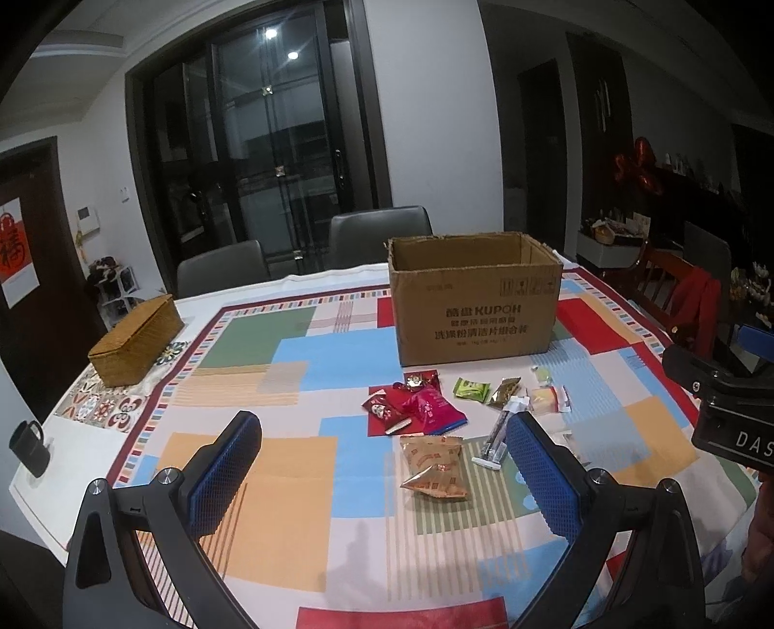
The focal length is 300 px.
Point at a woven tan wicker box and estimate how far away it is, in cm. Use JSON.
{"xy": [138, 328], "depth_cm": 49.2}
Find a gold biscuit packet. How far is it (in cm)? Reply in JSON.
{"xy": [434, 457], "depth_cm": 26.0}
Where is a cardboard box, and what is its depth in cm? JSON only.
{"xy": [482, 295], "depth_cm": 36.1}
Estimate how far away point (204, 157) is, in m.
1.330
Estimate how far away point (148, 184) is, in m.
1.298
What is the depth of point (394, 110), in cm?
115.1
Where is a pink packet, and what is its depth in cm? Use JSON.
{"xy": [439, 418], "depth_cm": 32.1}
